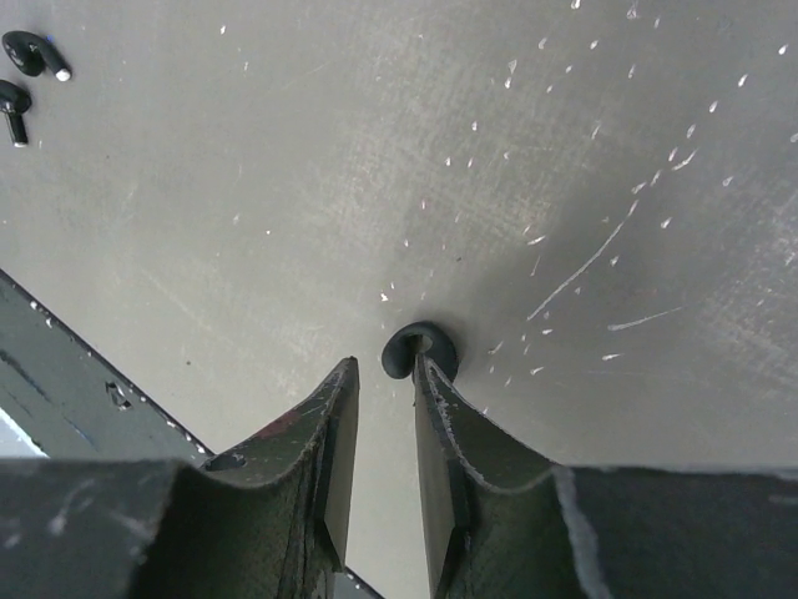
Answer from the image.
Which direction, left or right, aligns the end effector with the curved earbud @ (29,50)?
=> Left.
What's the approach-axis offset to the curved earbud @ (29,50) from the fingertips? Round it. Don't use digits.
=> Six inches.
